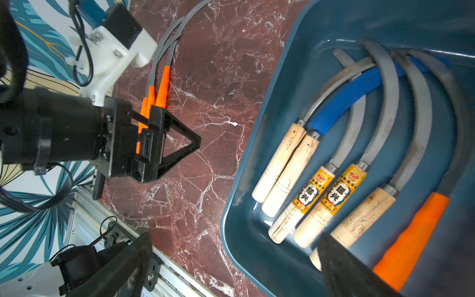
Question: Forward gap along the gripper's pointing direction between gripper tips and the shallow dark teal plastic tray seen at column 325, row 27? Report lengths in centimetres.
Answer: 21.3 cm or so.

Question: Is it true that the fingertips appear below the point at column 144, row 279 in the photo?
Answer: No.

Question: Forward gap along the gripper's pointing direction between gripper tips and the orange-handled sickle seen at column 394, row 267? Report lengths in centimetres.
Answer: 5.7 cm or so.

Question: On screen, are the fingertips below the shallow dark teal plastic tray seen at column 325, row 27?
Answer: Yes.

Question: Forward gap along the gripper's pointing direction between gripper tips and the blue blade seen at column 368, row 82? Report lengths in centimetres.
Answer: 17.2 cm or so.

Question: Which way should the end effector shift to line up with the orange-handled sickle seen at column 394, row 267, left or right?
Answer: That's right.

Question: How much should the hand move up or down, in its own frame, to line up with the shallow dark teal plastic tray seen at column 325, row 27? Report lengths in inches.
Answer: Shift 4.8 in up.

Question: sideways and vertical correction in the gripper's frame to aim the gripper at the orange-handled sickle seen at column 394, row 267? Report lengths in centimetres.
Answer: You'd move 19.2 cm to the right and 12.2 cm down.

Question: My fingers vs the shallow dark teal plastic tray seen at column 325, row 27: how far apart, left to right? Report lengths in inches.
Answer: From here, 4.9 in to the right.

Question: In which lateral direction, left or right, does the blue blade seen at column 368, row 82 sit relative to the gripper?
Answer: The blue blade seen at column 368, row 82? right.

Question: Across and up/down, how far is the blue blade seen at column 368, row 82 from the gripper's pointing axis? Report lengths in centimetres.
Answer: Aligning the claw with the blue blade seen at column 368, row 82 in the gripper's own frame takes 17.8 cm to the right and 6.0 cm up.

